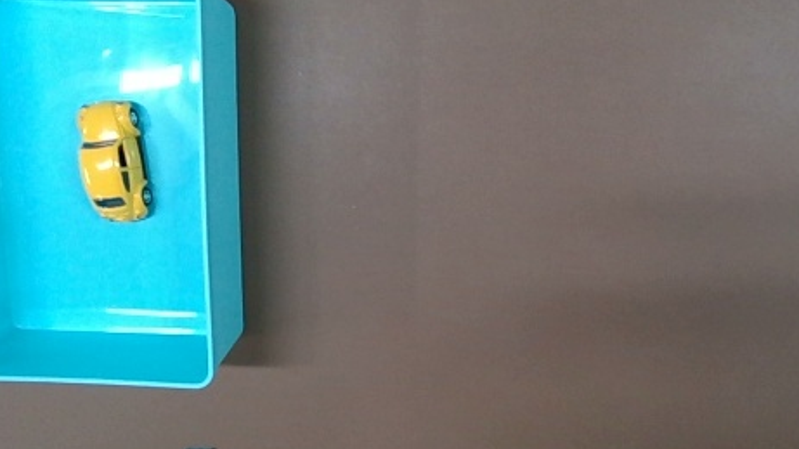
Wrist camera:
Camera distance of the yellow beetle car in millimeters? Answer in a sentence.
The yellow beetle car has a depth from the camera of 565 millimetres.
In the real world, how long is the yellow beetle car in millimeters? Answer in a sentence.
Taking its longest dimension, the yellow beetle car measures about 102 millimetres.
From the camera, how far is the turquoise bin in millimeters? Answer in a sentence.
From the viewpoint of this photo, the turquoise bin is 567 millimetres away.
